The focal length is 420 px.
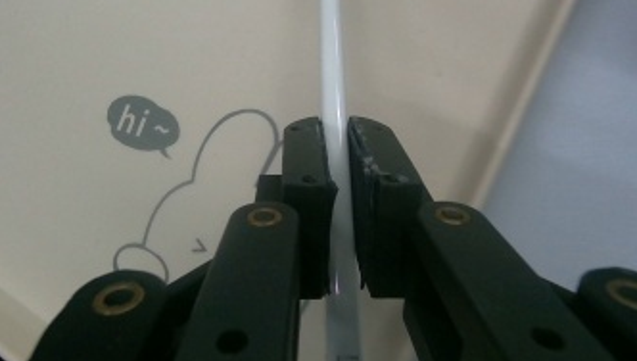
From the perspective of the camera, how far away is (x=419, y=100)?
0.401 ft

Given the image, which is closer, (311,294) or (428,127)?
(311,294)

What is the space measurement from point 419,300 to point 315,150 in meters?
0.039

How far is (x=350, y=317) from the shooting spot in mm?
90

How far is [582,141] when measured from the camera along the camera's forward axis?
0.117 metres

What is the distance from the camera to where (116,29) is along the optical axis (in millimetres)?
157

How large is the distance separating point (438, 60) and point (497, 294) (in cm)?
8.3

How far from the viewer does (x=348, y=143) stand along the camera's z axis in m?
0.106

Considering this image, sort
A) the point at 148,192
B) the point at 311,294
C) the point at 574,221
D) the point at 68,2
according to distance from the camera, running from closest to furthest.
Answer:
the point at 311,294
the point at 574,221
the point at 148,192
the point at 68,2

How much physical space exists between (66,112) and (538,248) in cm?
16.7

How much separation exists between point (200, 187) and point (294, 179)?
0.062m

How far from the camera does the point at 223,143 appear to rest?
136 mm

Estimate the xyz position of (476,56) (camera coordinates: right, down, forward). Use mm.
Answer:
(46, -36, 120)

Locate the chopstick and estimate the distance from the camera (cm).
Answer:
(332,45), 13.1 cm

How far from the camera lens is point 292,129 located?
10.7 cm

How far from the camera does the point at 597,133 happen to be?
11.7 cm

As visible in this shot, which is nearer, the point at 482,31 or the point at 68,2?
the point at 482,31

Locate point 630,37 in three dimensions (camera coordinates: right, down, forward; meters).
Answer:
(0.089, -0.041, 0.119)
